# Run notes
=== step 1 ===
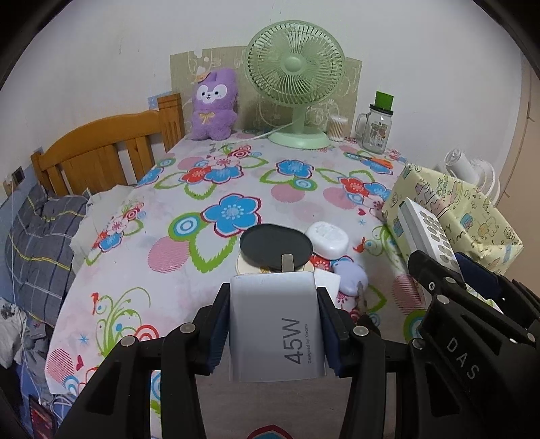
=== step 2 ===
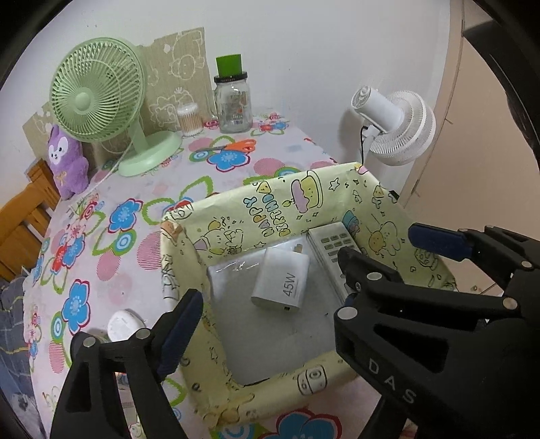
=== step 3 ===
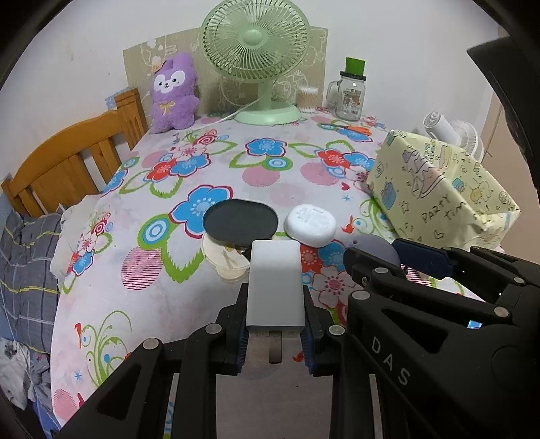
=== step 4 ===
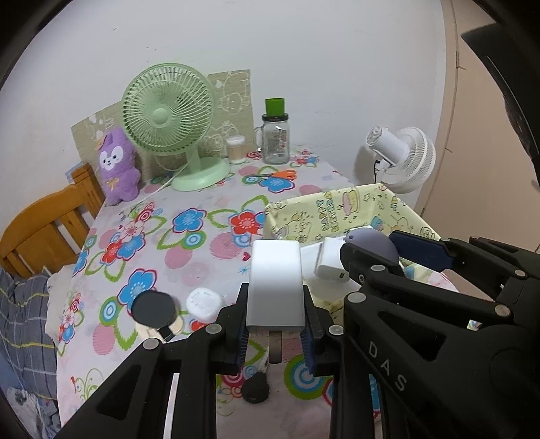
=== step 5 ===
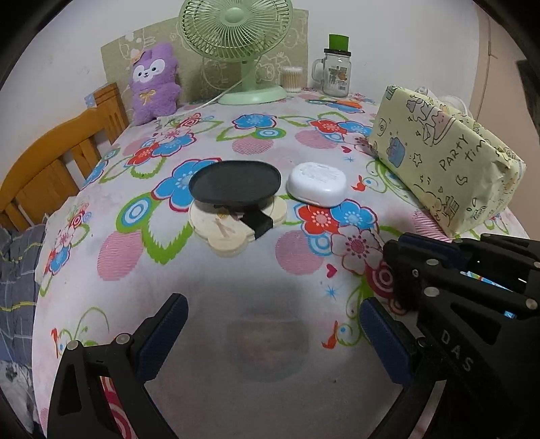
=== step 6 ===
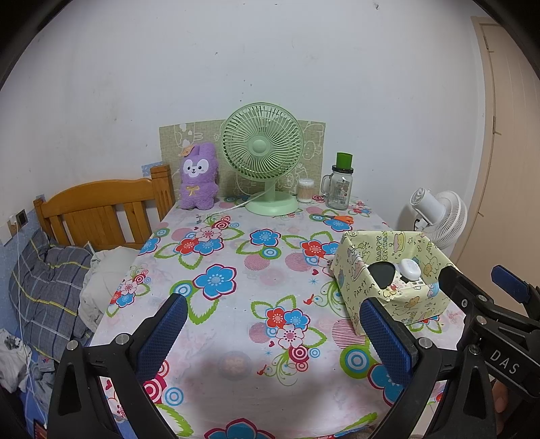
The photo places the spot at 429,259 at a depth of 31.6cm.
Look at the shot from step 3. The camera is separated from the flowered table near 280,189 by 26.7cm.
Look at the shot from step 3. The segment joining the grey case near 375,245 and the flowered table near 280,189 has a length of 15.8cm.
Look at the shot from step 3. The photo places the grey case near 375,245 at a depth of 13.9cm.
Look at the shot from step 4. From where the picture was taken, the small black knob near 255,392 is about 17.7cm away.
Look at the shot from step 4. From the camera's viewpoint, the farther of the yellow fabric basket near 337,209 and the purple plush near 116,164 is the purple plush.
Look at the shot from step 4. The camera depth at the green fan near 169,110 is 31.0cm.
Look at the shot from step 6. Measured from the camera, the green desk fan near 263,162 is 49.7cm away.
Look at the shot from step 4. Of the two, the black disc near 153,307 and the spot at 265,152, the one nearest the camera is the black disc near 153,307.
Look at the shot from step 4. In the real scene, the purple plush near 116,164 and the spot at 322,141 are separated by 69.2cm, point to point.
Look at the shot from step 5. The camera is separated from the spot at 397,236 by 14.9cm.
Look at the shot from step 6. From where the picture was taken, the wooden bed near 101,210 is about 66.2cm away.
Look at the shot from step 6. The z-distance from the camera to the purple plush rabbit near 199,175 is 60.5cm.
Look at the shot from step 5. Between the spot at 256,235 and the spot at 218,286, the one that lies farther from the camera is the spot at 256,235.
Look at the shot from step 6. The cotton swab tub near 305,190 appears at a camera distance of 69.1cm.
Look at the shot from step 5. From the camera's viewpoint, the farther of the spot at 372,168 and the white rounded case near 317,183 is the spot at 372,168.
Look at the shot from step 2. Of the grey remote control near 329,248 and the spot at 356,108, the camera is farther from the spot at 356,108.
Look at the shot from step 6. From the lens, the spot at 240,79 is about 53.9cm away.
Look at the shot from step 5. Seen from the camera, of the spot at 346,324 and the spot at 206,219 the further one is the spot at 206,219.
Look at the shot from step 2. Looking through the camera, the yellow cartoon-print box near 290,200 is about 18.8cm away.
